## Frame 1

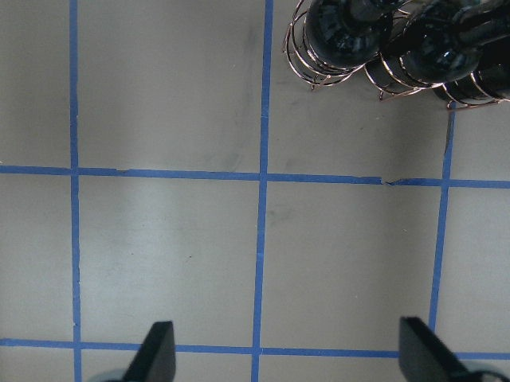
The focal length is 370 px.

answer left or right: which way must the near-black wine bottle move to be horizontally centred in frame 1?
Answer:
left
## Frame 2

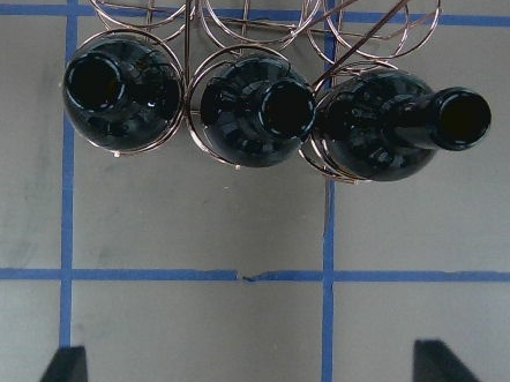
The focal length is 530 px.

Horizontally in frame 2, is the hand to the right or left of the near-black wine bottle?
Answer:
right
